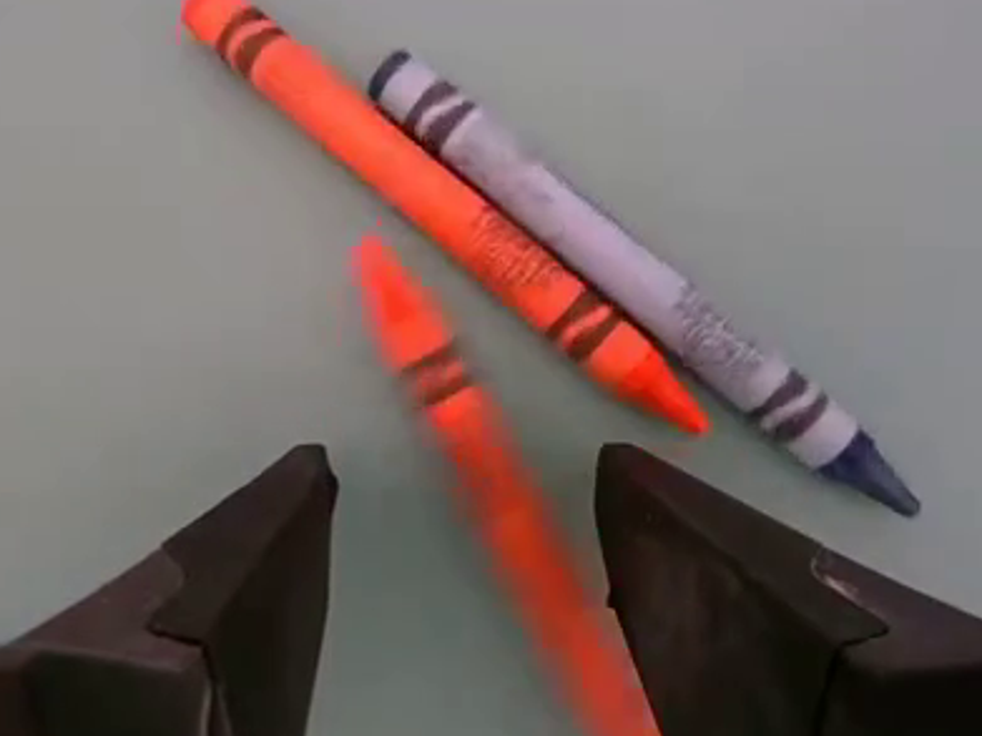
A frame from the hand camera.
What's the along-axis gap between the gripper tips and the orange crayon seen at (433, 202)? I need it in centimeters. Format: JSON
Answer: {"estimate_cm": 0.8}
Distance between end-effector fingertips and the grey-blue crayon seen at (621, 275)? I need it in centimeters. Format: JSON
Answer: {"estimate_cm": 3.4}
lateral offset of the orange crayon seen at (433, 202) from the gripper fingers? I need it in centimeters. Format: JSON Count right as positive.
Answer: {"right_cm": -0.4}
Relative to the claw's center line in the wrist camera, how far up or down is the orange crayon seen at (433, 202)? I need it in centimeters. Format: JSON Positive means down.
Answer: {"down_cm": -3.7}
